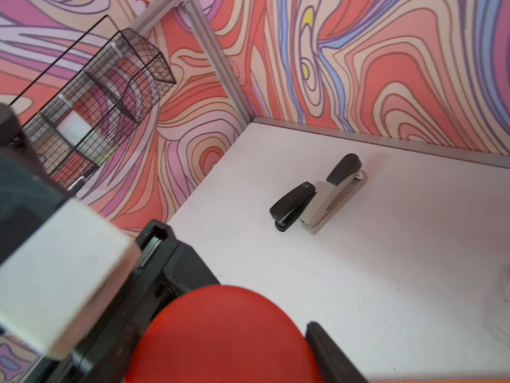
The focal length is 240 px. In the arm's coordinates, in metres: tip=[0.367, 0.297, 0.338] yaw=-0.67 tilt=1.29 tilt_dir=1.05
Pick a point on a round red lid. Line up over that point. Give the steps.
Round red lid: at (221, 357)
Going straight down, the gripper lands at: (227, 336)
Gap right in the picture ≈ 0.006 m (measured parallel to the ground, though from here the point appears left of the landing spot)
Gap up in the picture ≈ -0.011 m
Picture right, in the arm's axes = (cos(yaw), sin(yaw)) = (cos(-0.67), sin(-0.67)) = (0.784, -0.621)
Picture up, in the arm's axes = (-sin(yaw), cos(yaw)) = (0.621, 0.784)
Move = gap right * picture right + gap up * picture up = 0.006 * (0.784, -0.621) + (-0.011) * (0.621, 0.784) = (-0.002, -0.012) m
Goal = tip + move = (0.367, 0.297) + (-0.002, -0.012) = (0.365, 0.285) m
Length of the move = sqrt((-0.002)^2 + (-0.012)^2) = 0.012 m
Lined up to begin with (within 0.02 m)? 0.012 < 0.02, so yes
